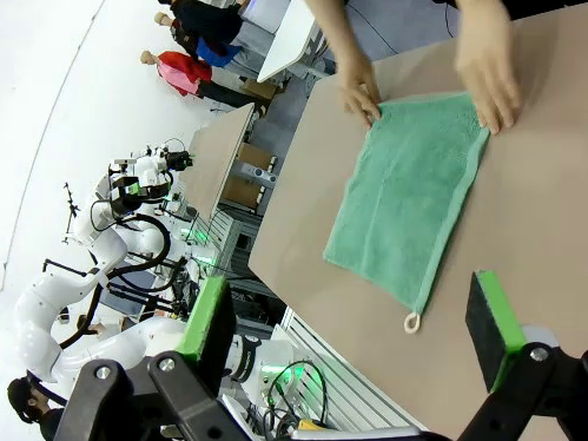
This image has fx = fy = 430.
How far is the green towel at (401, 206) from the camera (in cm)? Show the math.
Real span ≈ 33.1 cm
Endpoints: (373, 282), (443, 96)
Span in pixels = √((443 - 373)² + (282 - 96)²) = 199 px
Distance = focal length · real span / span in pixels = 430 · 33.1 / 199 = 71.5 cm
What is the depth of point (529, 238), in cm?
46.2
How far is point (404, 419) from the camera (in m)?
0.666
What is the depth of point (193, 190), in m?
2.549
